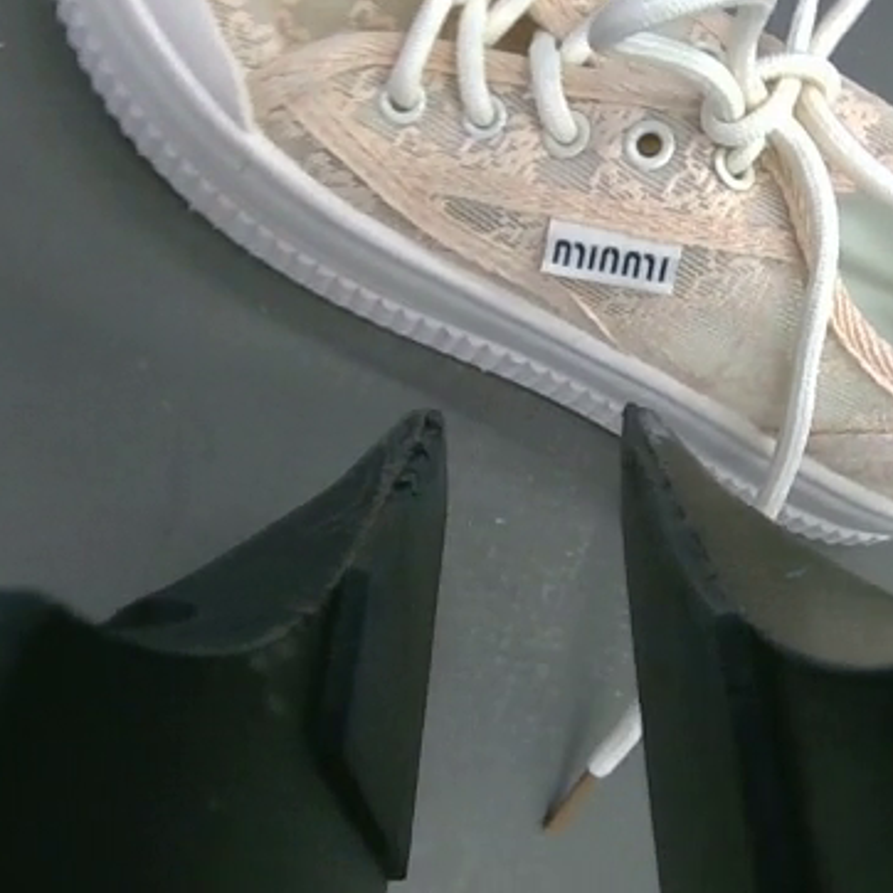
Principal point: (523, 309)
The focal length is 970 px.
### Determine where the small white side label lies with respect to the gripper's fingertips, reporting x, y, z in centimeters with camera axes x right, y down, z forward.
(0.9, -3.0, 2.8)

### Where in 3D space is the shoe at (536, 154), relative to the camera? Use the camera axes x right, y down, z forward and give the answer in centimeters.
(0.2, -2.9, 17.9)

